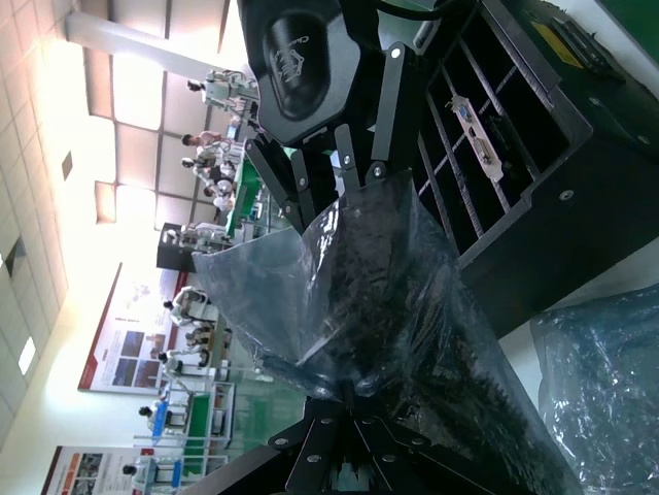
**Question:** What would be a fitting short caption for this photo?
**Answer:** Robot grippers with a plastic bag

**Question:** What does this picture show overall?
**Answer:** A sideways view of a large bright room with people at workstations in the background, while black robot grippers handle a clear plastic bag beside a black box with slots.

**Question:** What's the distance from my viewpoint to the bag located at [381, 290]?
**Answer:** Approx. 0.17 m.

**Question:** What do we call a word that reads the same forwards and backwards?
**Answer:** It is called a palindrome.

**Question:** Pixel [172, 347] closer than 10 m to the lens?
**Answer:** Yes.

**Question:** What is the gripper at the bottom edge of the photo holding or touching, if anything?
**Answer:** It is gripping a clear plastic bag.

